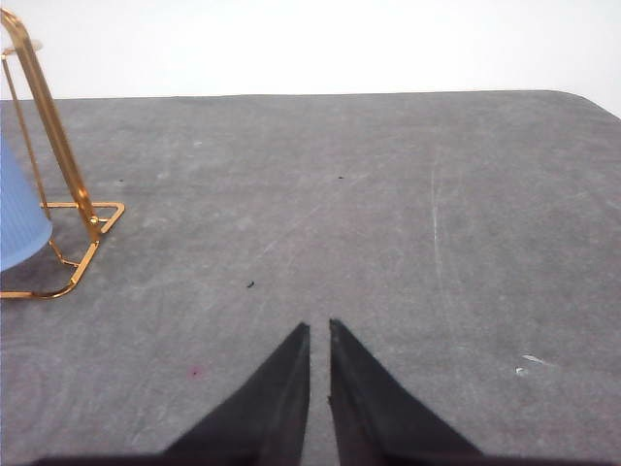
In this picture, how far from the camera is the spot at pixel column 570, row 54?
~63.6 cm.
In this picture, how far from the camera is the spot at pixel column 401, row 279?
~31.0 cm.
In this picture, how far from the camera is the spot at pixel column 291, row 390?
~8.6 cm.
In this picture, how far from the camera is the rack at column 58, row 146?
~30.1 cm.
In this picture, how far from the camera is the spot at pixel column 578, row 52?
~63.4 cm.
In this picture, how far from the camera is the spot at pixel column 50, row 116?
~29.1 cm.
